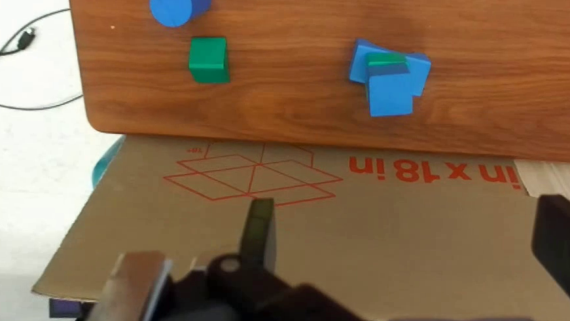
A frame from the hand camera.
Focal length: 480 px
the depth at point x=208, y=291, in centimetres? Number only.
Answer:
11.3
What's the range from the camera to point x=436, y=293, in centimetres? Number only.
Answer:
33.7
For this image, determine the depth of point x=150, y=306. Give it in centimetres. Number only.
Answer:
10.0
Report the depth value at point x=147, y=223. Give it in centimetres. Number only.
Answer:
39.4
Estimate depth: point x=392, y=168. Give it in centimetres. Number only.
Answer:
44.0
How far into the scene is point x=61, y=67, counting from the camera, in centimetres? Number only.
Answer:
122.5
